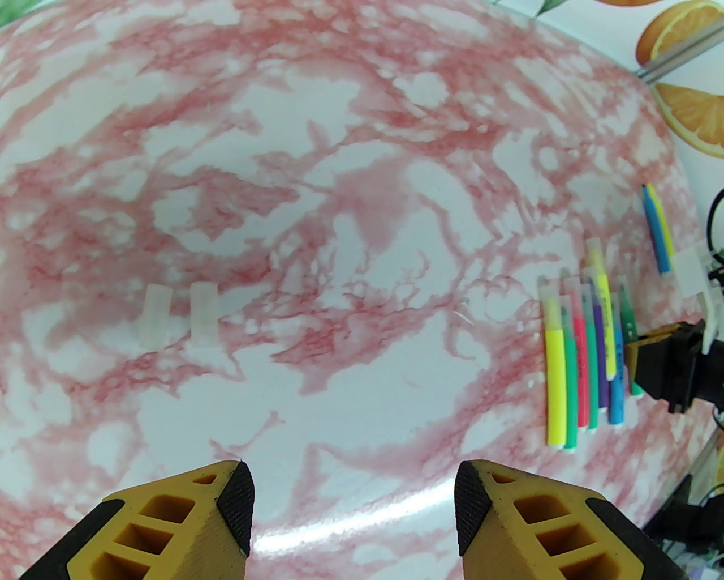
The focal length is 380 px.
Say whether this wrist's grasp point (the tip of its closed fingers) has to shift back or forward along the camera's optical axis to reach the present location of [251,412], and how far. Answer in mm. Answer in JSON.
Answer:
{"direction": "forward", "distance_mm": 112}

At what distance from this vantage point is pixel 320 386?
0.713 feet

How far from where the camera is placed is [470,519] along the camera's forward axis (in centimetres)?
7.7

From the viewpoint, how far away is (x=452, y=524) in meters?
0.229

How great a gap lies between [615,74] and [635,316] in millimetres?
416

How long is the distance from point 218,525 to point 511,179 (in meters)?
0.308

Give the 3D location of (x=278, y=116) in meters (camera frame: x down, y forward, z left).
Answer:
(-0.117, 0.234, 0.049)

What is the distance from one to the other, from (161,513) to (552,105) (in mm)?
447

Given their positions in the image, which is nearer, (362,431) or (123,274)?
(123,274)

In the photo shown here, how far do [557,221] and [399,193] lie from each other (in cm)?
15.7

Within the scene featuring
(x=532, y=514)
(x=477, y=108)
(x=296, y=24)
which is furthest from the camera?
(x=477, y=108)

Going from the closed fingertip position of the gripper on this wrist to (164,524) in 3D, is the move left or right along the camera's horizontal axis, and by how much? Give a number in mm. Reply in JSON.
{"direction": "left", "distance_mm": 32}

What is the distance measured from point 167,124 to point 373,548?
12.17 inches

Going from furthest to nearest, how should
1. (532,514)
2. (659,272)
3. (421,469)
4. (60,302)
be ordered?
(659,272) → (421,469) → (60,302) → (532,514)

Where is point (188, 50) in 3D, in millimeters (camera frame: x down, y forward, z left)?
(-180, 221, 122)

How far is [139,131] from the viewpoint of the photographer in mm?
204

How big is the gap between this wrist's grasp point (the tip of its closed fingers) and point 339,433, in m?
0.130

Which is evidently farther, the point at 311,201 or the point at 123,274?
the point at 311,201

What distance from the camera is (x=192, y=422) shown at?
19.2cm

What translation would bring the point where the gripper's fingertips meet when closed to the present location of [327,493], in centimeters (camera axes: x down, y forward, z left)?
(7.6, 11.6, 1.0)

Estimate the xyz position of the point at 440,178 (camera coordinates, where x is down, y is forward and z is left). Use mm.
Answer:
(-82, 265, -64)

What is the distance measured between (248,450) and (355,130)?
0.711ft

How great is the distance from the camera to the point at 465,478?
8.4 centimetres

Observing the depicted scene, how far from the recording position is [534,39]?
35.2 centimetres

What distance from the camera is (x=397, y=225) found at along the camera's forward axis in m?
0.248

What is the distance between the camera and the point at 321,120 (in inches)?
9.57

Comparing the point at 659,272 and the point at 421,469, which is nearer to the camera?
the point at 421,469
